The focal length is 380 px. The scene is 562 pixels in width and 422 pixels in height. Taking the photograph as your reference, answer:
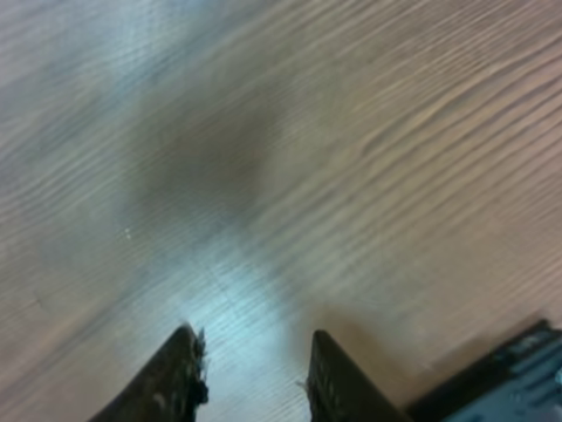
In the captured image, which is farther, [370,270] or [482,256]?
[482,256]

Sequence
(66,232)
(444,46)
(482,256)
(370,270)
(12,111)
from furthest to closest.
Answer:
(482,256), (370,270), (444,46), (66,232), (12,111)

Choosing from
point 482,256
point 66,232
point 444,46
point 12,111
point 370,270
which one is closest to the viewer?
point 12,111

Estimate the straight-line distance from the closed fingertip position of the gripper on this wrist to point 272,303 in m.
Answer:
0.14

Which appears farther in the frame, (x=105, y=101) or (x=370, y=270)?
(x=370, y=270)

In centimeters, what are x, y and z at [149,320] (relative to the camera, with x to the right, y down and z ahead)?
(-7.7, 6.4, 21.7)

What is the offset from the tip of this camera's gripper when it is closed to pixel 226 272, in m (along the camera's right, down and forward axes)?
(-0.027, 0.002, 0.127)

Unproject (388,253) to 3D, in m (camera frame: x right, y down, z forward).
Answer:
(0.069, 0.028, 0.249)

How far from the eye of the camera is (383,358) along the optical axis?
277 mm

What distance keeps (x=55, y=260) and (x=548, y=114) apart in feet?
1.01

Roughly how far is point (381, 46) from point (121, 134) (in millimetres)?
144

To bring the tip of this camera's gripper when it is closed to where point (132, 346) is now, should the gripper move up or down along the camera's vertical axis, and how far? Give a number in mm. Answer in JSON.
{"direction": "down", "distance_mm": 46}

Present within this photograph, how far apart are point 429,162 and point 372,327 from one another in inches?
4.61

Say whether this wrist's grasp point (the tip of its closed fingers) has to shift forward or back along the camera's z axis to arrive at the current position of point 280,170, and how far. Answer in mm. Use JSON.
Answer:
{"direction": "forward", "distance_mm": 117}

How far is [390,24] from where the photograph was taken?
0.20 metres

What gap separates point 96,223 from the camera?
192mm

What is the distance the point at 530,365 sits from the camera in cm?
29.2

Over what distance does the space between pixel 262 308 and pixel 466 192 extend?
15.1cm

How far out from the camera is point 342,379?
6.9cm

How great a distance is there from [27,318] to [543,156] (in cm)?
33.1

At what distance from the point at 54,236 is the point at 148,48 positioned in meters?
0.10

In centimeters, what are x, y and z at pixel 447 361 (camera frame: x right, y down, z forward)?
(12.7, 11.5, 29.6)

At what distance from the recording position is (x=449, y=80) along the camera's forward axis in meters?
0.22

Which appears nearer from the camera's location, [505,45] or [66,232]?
[66,232]

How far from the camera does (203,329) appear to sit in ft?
0.75

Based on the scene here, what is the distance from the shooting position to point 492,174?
0.25m

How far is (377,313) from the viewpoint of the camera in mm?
262
